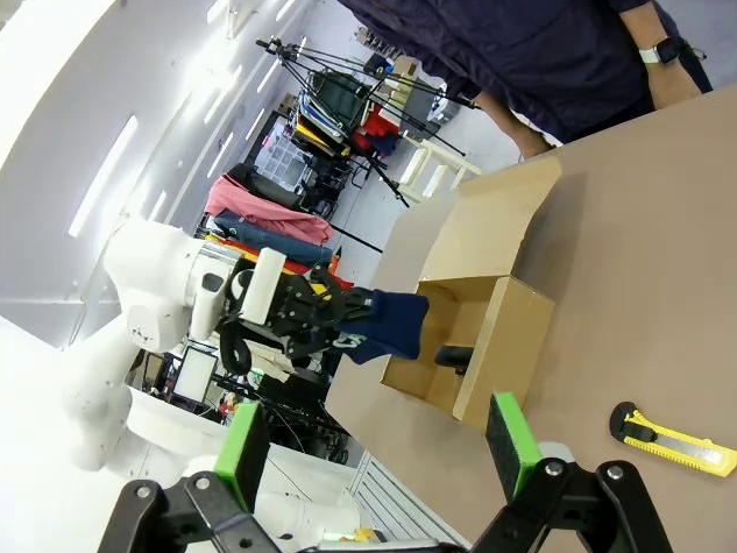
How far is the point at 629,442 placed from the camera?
315mm

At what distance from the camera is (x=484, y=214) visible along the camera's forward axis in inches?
24.42

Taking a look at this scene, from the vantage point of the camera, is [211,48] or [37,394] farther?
[211,48]

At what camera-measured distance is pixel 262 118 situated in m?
5.283

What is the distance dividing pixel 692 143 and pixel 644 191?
0.288 ft

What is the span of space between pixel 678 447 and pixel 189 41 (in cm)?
401.9

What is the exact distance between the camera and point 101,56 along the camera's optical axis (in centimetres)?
191.3

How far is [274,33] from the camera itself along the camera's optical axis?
487.9 centimetres

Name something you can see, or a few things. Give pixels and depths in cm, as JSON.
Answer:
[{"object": "knife", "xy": [671, 446], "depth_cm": 27.7}, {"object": "box", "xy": [510, 335], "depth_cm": 47.5}]

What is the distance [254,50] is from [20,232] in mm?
3914

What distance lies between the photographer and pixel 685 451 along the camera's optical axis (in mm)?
262

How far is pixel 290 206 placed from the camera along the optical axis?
88.69 inches

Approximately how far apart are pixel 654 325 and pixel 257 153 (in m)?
5.459

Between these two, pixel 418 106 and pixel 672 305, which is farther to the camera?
pixel 418 106

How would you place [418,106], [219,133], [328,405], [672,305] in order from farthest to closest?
[219,133] > [418,106] > [328,405] > [672,305]

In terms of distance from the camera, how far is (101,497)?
124.5cm

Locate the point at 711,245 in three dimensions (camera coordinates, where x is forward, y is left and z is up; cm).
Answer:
(31.5, -33.4, 3.3)

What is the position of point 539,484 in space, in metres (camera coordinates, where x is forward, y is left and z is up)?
(0.100, -0.047, -0.057)
